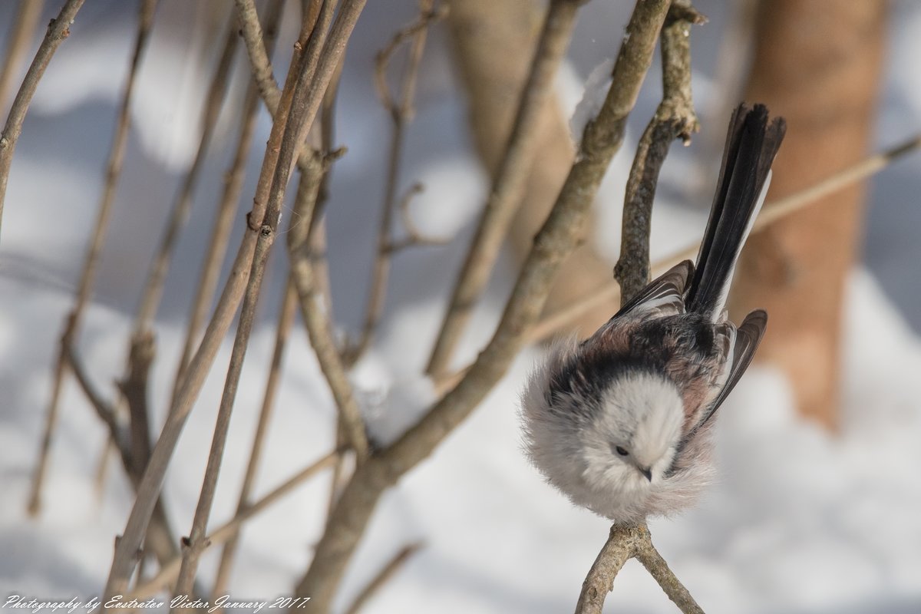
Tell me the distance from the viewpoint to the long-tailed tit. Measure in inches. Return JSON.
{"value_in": 13.9}
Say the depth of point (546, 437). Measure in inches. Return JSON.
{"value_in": 13.9}
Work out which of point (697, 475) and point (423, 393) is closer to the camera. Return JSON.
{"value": "point (697, 475)"}
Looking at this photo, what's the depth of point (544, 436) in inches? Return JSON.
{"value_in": 13.9}
